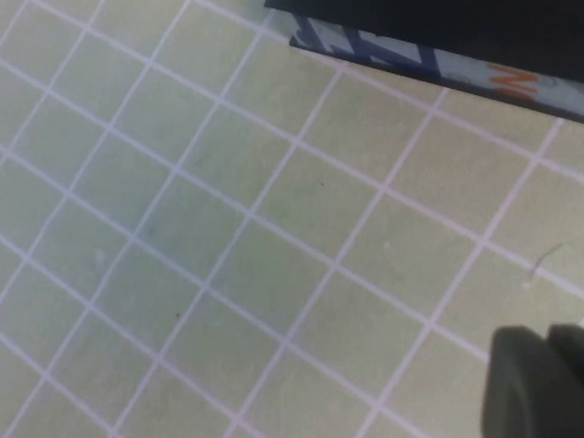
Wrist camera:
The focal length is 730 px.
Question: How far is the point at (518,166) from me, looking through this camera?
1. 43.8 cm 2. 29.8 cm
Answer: 2.

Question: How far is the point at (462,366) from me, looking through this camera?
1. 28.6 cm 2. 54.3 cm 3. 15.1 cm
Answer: 1.

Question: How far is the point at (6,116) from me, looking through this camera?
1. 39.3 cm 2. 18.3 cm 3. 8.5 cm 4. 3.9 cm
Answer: 1.

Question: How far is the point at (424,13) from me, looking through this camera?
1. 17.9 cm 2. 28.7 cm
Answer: 2.

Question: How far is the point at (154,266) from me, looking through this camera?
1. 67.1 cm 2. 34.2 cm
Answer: 2.

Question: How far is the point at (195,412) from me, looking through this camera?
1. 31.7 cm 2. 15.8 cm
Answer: 1.

